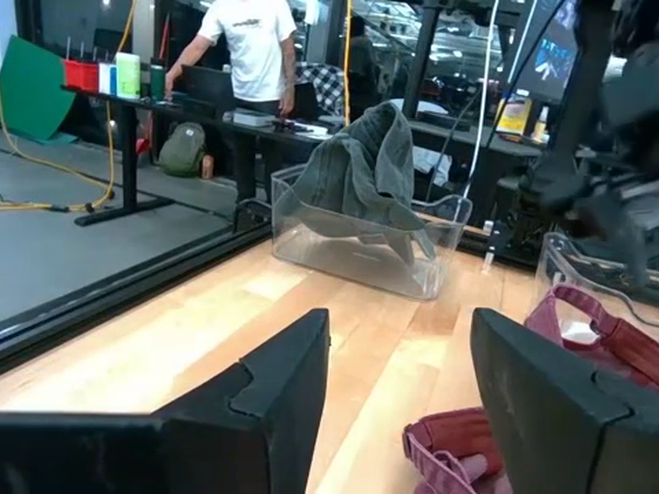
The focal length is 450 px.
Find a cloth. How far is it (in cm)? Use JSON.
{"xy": [353, 184], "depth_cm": 51.6}
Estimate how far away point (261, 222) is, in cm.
65.9
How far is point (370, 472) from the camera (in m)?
0.30
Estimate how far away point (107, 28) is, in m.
4.40
